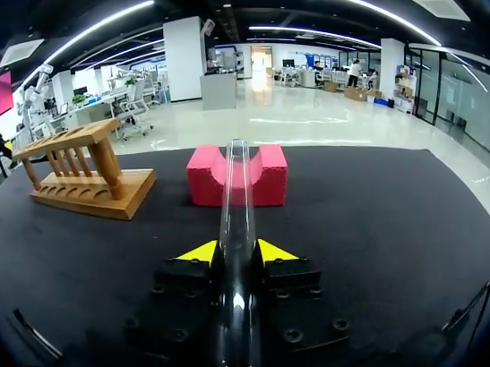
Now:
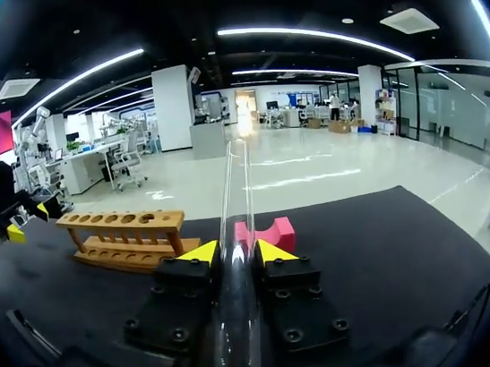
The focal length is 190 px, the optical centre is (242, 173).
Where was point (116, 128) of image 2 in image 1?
[124, 79]
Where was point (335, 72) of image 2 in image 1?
[357, 39]
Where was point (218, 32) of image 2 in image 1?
out of view
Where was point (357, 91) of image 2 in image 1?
[378, 63]
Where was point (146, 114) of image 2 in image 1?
[157, 66]
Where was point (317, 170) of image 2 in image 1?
[328, 132]
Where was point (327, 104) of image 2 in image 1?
[345, 70]
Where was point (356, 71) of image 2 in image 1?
[378, 42]
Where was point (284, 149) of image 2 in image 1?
[296, 107]
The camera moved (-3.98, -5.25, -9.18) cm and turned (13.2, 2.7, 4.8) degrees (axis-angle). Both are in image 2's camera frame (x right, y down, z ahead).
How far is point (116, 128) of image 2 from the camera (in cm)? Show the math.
Same point in image 1: (124, 79)
Lens distortion: too large to triangulate
Depth: about 396.4 cm
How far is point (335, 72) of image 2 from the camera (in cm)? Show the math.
Same point in image 1: (357, 39)
Lens distortion: too large to triangulate
Depth: about 505.3 cm
